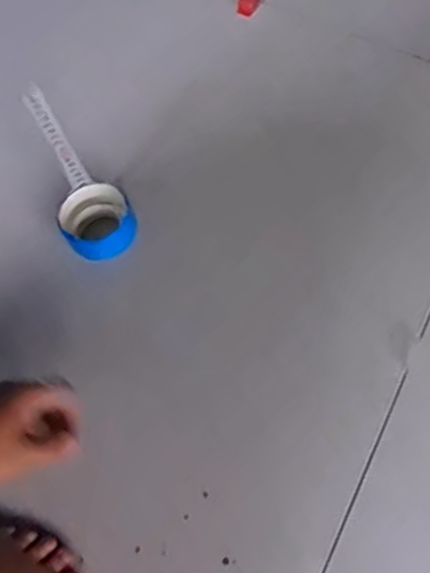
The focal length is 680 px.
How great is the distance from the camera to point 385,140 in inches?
31.29

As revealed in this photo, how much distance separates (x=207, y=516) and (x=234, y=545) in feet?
0.114

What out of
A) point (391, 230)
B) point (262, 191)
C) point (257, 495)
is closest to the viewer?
point (257, 495)

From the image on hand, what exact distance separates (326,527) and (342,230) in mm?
310

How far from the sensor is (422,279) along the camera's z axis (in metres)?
0.680

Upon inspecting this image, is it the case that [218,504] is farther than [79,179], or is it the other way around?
[79,179]

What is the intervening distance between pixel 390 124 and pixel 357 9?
0.173 m

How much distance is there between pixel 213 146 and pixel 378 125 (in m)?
0.209

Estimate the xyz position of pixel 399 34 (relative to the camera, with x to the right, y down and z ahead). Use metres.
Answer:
(0.236, -0.324, 0.823)

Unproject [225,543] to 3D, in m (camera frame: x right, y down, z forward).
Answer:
(0.012, 0.221, 0.631)

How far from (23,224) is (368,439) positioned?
496 mm

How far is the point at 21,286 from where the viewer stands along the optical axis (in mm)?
854

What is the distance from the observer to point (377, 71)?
82.0cm

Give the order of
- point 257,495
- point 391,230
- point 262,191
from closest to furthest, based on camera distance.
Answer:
point 257,495
point 391,230
point 262,191

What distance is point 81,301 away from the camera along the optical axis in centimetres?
83.6

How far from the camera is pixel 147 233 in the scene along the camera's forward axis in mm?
846

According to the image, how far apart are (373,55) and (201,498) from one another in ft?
1.818

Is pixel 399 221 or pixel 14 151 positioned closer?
pixel 399 221

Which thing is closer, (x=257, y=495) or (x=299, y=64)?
(x=257, y=495)

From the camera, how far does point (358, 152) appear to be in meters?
0.799

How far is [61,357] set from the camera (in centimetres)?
80.6

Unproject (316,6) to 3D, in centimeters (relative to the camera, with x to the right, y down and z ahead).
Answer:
(13.2, -37.0, 85.3)

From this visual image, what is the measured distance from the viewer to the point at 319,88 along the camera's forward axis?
0.837m
